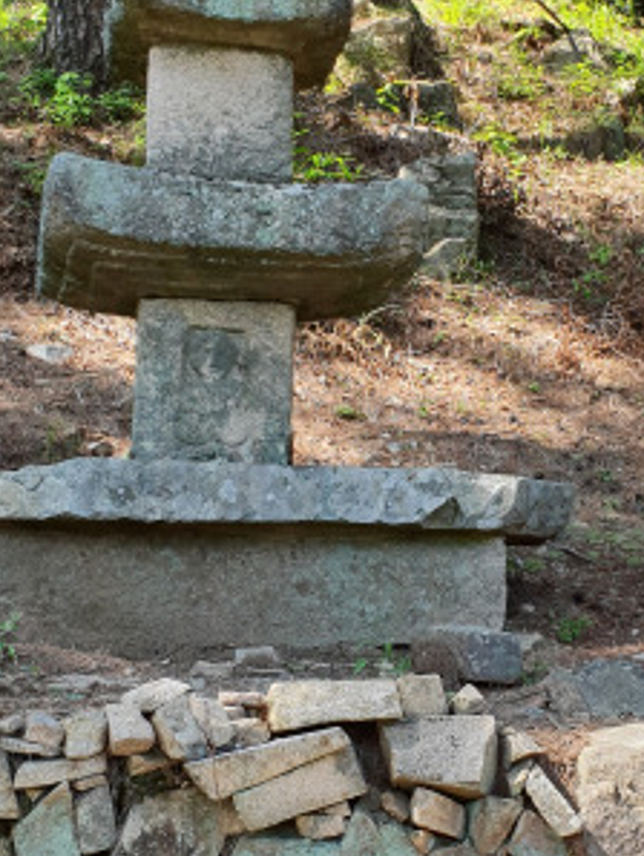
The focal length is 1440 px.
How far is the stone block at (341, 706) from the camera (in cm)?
340.6
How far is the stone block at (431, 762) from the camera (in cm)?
336.1
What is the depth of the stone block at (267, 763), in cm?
333.2
